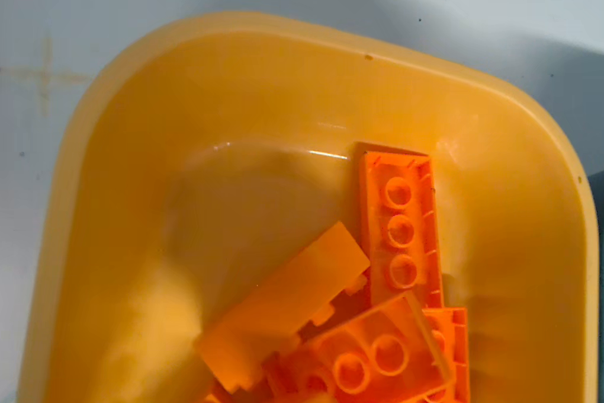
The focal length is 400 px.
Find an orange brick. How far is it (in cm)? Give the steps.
Position in the image: (397, 180)
Edge pixels: (361, 233), (436, 226)
Size in the image = √((436 - 361)² + (233 - 226)²) = 75 px
Real size ≈ 3.4 cm
Depth = focal length × real size / size in the image = 400 × 3.4 / 75 = 18.1 cm
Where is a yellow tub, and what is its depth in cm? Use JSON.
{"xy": [219, 128], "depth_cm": 15.8}
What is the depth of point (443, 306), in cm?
17.2
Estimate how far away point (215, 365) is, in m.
0.134
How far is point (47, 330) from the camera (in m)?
0.090
